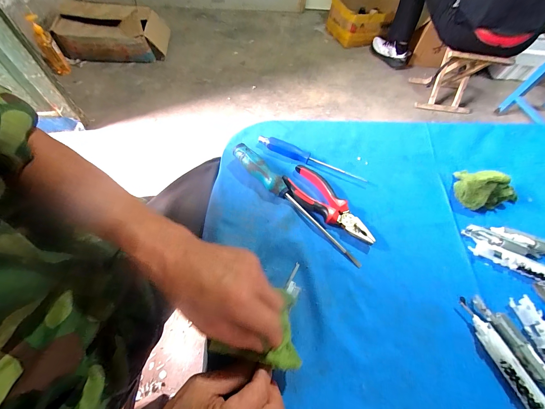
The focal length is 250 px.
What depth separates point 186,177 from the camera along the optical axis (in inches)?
16.69

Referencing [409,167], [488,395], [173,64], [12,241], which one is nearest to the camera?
[12,241]

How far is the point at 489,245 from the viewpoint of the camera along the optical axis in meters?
0.357

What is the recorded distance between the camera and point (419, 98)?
1.475m

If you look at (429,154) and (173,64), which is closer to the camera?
(429,154)

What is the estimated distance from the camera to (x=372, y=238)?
349 millimetres

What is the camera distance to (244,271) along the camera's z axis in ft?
0.749

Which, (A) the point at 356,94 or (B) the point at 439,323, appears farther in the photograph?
(A) the point at 356,94

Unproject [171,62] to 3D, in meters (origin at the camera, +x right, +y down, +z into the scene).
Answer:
(-0.589, -0.824, 1.454)

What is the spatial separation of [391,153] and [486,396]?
0.346 m

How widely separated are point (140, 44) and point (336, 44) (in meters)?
1.232

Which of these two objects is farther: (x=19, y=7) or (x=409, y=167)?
(x=19, y=7)

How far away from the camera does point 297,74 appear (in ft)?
5.087

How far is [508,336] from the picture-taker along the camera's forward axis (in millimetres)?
299

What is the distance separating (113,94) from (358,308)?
166.7cm

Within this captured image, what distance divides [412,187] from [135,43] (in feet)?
5.504

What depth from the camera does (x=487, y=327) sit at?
30.1 cm

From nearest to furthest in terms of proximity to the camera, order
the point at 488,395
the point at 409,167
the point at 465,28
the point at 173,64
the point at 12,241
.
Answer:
1. the point at 12,241
2. the point at 488,395
3. the point at 409,167
4. the point at 465,28
5. the point at 173,64

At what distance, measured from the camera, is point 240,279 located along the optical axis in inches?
8.68

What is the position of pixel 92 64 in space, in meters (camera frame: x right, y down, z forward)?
(-1.004, -0.779, 1.395)

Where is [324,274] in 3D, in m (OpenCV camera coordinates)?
(0.069, 0.092, 0.332)

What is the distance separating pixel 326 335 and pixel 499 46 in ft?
5.393

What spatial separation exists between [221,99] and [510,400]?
1.499 metres
